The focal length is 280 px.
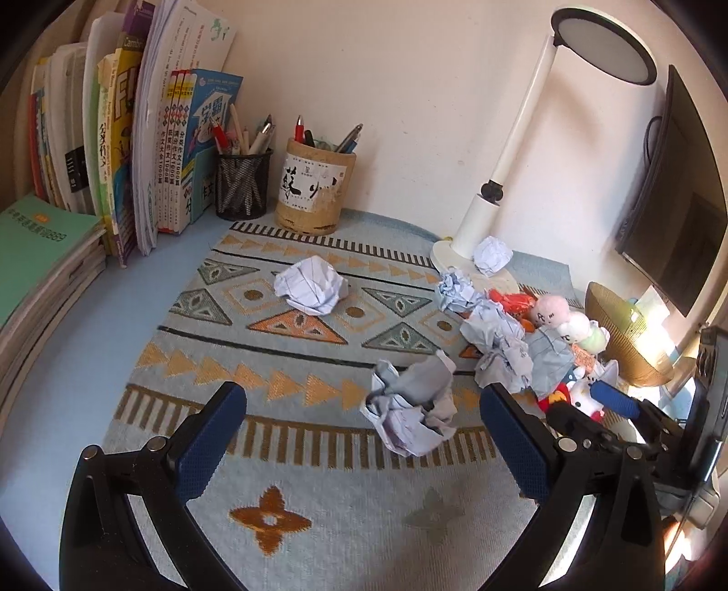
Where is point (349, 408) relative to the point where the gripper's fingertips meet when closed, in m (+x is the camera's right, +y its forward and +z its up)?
(-0.008, 0.060, -0.041)

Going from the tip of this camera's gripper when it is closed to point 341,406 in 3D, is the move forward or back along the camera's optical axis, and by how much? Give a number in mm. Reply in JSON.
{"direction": "forward", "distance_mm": 59}

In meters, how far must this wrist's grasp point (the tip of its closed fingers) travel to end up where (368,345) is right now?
0.114

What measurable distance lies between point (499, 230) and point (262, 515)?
0.554 meters

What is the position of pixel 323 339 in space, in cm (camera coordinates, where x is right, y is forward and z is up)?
(-3.2, 23.6, -3.1)

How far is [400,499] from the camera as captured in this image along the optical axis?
143 millimetres

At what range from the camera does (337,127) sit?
362 millimetres

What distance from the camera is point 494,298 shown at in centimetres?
26.7

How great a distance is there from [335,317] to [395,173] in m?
0.281

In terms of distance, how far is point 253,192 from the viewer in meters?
0.360

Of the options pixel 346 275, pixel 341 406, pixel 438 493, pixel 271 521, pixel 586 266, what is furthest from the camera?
pixel 586 266

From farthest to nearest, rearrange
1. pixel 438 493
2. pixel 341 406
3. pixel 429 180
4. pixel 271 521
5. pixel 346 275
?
pixel 429 180 > pixel 346 275 > pixel 341 406 > pixel 438 493 > pixel 271 521

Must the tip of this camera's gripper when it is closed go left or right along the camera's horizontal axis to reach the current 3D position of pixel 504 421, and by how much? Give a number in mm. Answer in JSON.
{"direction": "right", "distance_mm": 50}

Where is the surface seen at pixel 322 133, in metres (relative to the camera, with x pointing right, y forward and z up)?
(-0.058, 0.366, 0.258)

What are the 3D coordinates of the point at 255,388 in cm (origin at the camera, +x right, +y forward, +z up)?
(-7.4, 18.1, -6.0)

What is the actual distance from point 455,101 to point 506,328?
1.148ft

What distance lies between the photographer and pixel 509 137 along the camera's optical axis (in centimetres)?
31.1

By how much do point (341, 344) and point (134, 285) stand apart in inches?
8.62

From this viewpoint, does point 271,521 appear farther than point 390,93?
No

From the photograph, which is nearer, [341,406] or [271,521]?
[271,521]

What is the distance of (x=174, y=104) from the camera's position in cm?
19.2

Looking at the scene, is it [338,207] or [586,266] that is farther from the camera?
[586,266]

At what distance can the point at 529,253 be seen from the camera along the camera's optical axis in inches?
20.35

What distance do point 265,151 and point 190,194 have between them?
119 millimetres

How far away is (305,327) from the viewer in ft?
0.791

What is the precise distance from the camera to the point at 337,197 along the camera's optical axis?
358 millimetres

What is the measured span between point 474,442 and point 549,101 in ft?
1.788
